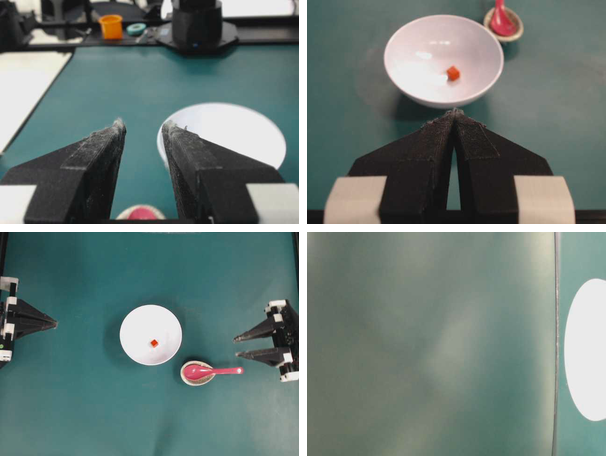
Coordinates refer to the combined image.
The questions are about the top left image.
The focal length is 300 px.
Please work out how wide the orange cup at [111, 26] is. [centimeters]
5.8 centimeters
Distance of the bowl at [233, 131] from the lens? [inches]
17.4 inches
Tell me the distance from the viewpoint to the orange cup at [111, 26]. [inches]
32.2 inches
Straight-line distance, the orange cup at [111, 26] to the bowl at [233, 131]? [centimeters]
51.0 centimeters
